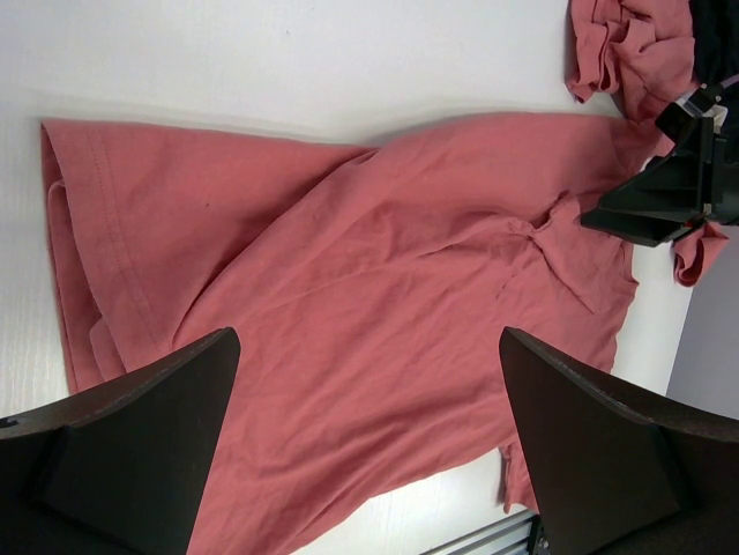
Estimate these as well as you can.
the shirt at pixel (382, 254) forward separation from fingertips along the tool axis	6.4 in.
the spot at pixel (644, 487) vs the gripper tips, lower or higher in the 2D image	Lower.
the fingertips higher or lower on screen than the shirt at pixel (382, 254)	Lower.
